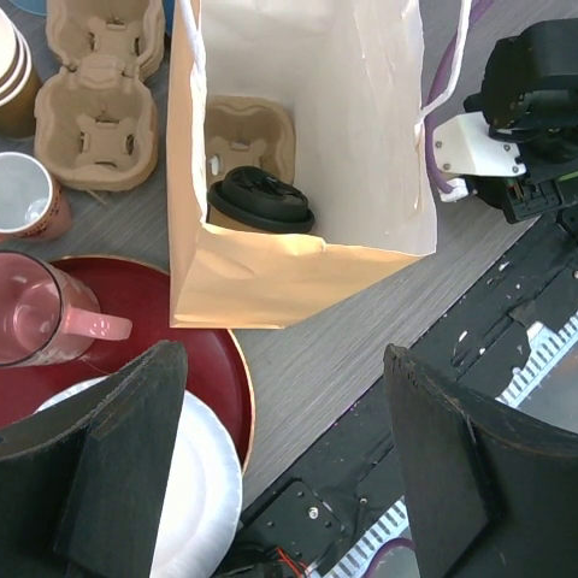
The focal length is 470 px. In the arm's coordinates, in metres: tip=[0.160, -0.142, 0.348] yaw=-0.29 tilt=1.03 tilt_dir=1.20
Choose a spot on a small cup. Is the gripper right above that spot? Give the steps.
Small cup: pixel (12, 198)
Where the gripper would land: (245, 358)
Error right in the picture ~ -0.214 m
Error up in the picture ~ 0.144 m
Picture right, in the arm's axes = (cos(yaw), sin(yaw)) = (cos(-0.29), sin(-0.29)) = (0.958, -0.286)
Picture up, in the arm's axes = (-sin(yaw), cos(yaw)) = (0.286, 0.958)
Move = error right * picture right + error up * picture up = -0.214 * (0.958, -0.286) + 0.144 * (0.286, 0.958) = (-0.164, 0.199) m
Target = tip + move = (0.160, -0.142) + (-0.164, 0.199) = (-0.004, 0.057) m
Distance to move = sqrt((-0.164)**2 + 0.199**2) = 0.258 m
Lined up (within 0.02 m)? 0.258 >= 0.02, so no
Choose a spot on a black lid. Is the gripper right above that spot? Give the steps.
Black lid: pixel (251, 195)
Where the gripper would land: (245, 358)
Error right in the picture ~ -0.002 m
Error up in the picture ~ 0.123 m
Picture right, in the arm's axes = (cos(yaw), sin(yaw)) = (cos(-0.29), sin(-0.29)) = (0.958, -0.286)
Picture up, in the arm's axes = (-sin(yaw), cos(yaw)) = (0.286, 0.958)
Move = error right * picture right + error up * picture up = -0.002 * (0.958, -0.286) + 0.123 * (0.286, 0.958) = (0.033, 0.118) m
Target = tip + move = (0.160, -0.142) + (0.033, 0.118) = (0.193, -0.024) m
Distance to move = sqrt(0.033**2 + 0.118**2) = 0.123 m
Lined up (within 0.02 m)? 0.123 >= 0.02, so no
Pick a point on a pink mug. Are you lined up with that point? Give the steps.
Pink mug: pixel (12, 312)
Where the gripper would land: (245, 358)
Error right in the picture ~ -0.218 m
Error up in the picture ~ 0.042 m
Picture right, in the arm's axes = (cos(yaw), sin(yaw)) = (cos(-0.29), sin(-0.29)) = (0.958, -0.286)
Picture up, in the arm's axes = (-sin(yaw), cos(yaw)) = (0.286, 0.958)
Move = error right * picture right + error up * picture up = -0.218 * (0.958, -0.286) + 0.042 * (0.286, 0.958) = (-0.197, 0.103) m
Target = tip + move = (0.160, -0.142) + (-0.197, 0.103) = (-0.037, -0.039) m
Distance to move = sqrt((-0.197)**2 + 0.103**2) = 0.222 m
Lined up (within 0.02 m)? 0.222 >= 0.02, so no
